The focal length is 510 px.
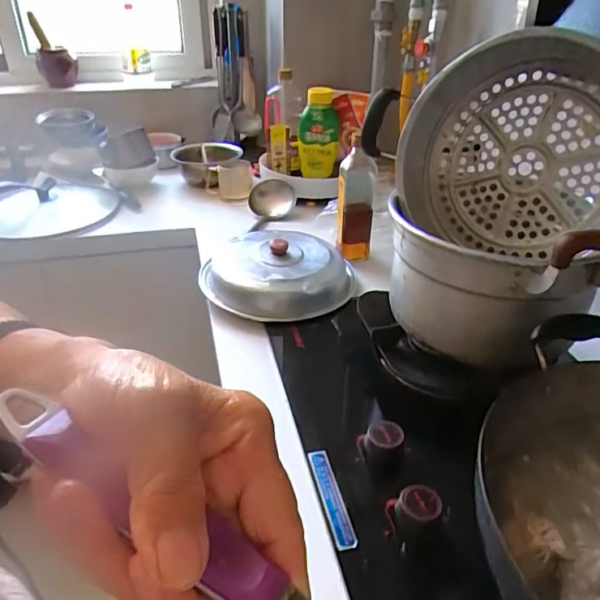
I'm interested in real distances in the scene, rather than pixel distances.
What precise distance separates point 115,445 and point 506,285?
18.37 inches

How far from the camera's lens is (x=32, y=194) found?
116.1cm

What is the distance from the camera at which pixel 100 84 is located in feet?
5.152

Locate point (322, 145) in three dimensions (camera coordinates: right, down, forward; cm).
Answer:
(5.2, -36.2, 118.4)

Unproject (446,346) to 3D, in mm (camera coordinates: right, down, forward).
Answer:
(177, 56, 612)

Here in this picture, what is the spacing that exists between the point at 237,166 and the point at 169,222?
0.229 m

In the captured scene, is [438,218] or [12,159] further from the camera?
[12,159]

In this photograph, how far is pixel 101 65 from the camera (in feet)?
5.101

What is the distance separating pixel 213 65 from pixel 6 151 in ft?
2.132

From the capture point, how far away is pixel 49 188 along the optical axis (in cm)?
119.8

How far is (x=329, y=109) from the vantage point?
115.6cm

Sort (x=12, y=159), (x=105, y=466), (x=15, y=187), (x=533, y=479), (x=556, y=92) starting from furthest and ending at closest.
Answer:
(x=12, y=159) > (x=15, y=187) > (x=556, y=92) > (x=533, y=479) > (x=105, y=466)

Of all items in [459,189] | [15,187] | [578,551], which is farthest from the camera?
[15,187]

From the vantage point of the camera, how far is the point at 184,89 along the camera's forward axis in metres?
1.484

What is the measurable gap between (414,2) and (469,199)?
2.255 feet

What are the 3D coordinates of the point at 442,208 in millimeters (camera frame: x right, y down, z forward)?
(204, -131, 725)

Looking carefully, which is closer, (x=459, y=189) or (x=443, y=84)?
(x=443, y=84)

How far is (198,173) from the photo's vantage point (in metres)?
1.310

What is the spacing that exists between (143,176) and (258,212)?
39.3 centimetres

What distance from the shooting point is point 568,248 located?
47.1 centimetres

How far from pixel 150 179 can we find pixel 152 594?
1.304 meters

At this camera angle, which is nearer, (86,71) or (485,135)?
(485,135)

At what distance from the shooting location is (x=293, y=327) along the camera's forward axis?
0.792 meters
